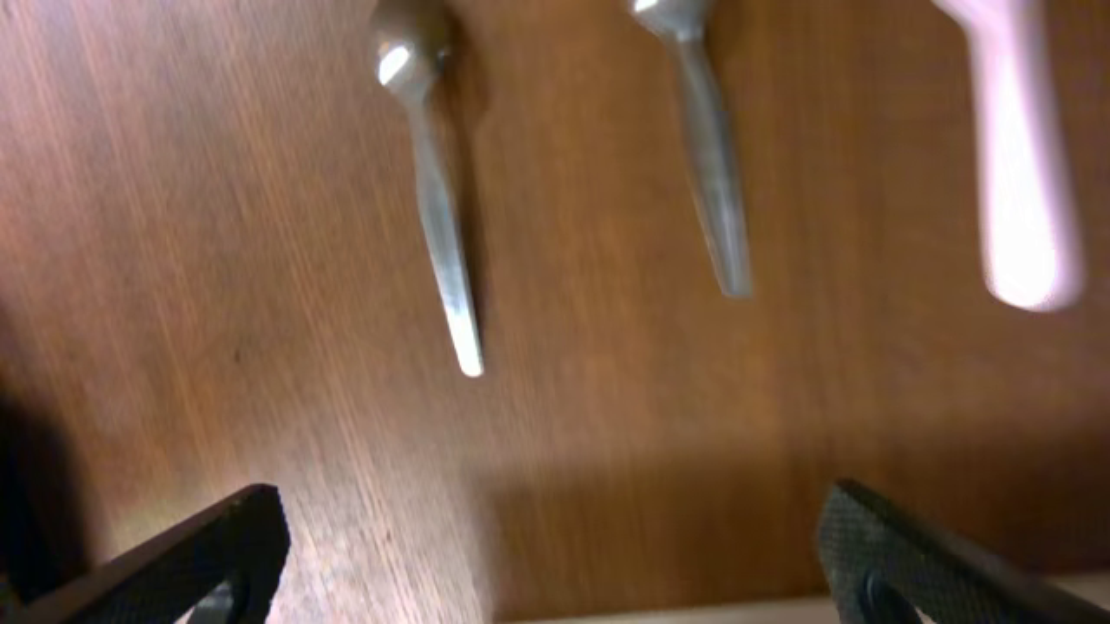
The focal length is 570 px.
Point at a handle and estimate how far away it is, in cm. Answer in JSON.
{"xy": [434, 193], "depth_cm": 19.9}
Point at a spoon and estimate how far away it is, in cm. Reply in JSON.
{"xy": [410, 25], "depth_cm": 17.9}
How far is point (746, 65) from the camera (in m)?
0.18
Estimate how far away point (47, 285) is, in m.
0.22
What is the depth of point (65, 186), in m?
0.21
